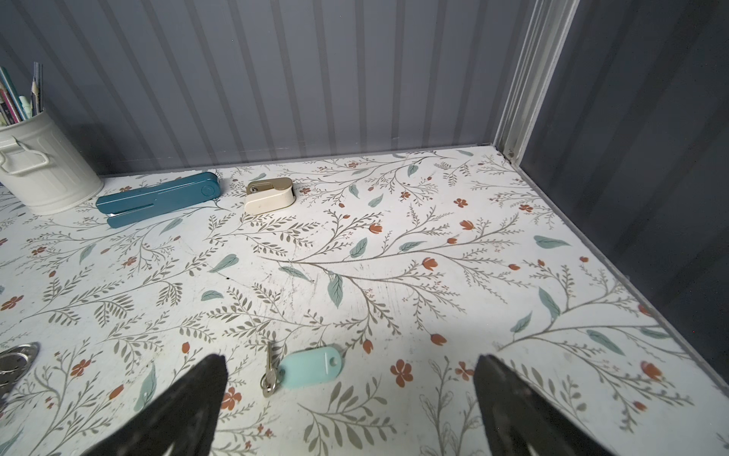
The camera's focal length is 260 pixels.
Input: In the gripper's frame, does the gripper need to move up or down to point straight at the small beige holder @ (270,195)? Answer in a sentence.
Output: In the gripper frame, pointing straight at the small beige holder @ (270,195) requires the gripper to move down.
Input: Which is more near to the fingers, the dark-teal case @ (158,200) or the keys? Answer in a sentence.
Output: Among the dark-teal case and the keys, the end effector's fingertips are closer to the keys.
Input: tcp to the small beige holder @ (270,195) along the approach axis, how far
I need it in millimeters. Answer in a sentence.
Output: The gripper's remaining advance to be level with the small beige holder is 250 millimetres.
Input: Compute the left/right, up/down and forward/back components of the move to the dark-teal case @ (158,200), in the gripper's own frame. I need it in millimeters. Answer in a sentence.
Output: The fingertips will meet the dark-teal case @ (158,200) after a gripper-frame move of 256 millimetres left, 42 millimetres down and 261 millimetres forward.
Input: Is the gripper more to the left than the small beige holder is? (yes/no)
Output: No.
